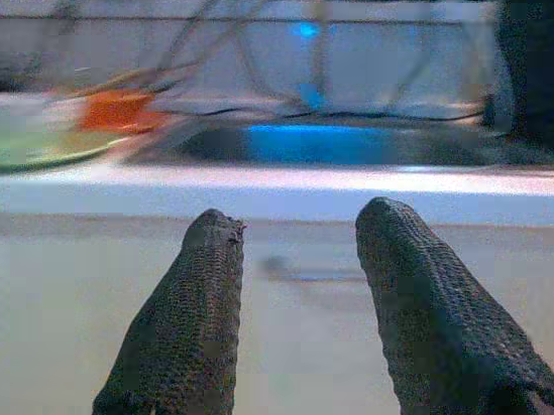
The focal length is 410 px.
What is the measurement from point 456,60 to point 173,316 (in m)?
0.898

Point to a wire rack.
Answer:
[320, 45]

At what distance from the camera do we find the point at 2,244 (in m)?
0.404

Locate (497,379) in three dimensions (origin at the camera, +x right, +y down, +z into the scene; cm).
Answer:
(3.0, 2.3, 5.5)

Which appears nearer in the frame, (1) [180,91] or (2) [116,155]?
(2) [116,155]

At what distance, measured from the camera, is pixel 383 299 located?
8.5 cm

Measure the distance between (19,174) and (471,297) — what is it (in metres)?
0.430

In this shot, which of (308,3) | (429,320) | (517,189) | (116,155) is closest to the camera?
(429,320)

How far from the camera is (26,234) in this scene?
1.307ft

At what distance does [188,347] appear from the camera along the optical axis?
60 millimetres

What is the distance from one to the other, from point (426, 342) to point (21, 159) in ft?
1.465

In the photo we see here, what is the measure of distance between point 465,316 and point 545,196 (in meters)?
0.376

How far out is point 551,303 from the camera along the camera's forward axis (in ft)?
1.373

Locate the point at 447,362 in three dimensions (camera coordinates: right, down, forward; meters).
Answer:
(0.025, 0.023, 0.061)

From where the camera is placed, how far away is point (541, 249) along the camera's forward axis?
0.393 meters

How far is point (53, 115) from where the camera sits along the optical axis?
0.422m

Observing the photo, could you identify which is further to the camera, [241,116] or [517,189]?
[241,116]

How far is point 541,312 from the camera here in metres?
0.422
